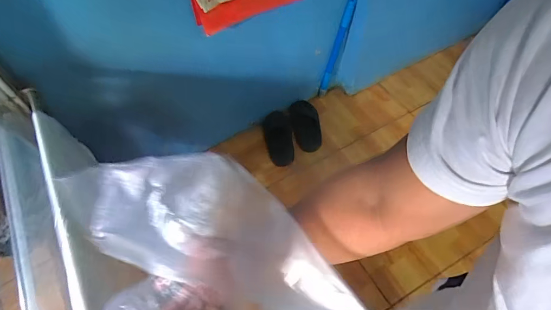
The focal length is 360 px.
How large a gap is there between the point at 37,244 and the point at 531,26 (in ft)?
4.182

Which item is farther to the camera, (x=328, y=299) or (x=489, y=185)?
(x=328, y=299)

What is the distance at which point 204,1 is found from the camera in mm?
1027

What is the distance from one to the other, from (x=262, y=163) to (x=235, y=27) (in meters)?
0.678

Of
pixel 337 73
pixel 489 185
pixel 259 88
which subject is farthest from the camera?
pixel 337 73

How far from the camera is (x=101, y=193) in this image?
1.620 ft

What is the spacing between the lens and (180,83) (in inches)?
52.63

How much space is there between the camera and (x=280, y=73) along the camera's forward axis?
1.588m

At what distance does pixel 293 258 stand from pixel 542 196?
247mm

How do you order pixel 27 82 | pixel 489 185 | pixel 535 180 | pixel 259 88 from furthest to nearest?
pixel 259 88 > pixel 27 82 > pixel 489 185 > pixel 535 180

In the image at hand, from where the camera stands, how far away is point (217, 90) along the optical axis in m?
1.493

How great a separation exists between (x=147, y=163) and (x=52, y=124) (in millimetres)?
546

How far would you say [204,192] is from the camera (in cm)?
42.9

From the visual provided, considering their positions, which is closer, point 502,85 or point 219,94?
point 502,85

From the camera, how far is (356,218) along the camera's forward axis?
1.314 feet

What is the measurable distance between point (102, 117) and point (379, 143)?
113.2 centimetres

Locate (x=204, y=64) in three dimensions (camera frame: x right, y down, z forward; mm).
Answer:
(-259, -328, 1311)

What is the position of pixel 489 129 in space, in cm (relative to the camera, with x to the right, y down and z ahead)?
(13.6, -1.6, 23.0)

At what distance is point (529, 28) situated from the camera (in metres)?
0.205

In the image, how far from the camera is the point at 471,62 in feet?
0.810

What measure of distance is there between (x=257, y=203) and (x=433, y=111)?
8.29 inches

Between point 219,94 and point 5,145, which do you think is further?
point 219,94

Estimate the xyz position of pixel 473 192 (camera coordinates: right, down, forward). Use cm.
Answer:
(15.0, 2.8, 27.4)
